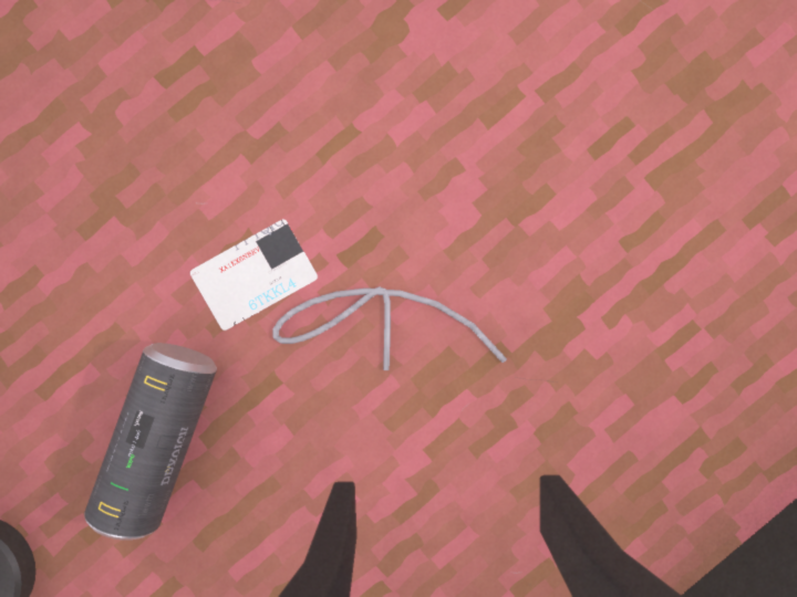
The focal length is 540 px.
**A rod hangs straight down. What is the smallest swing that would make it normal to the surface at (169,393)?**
18 degrees

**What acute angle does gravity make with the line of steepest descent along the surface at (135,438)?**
84 degrees

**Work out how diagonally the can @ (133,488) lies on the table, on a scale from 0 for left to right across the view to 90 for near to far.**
70 degrees

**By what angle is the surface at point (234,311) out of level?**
0 degrees

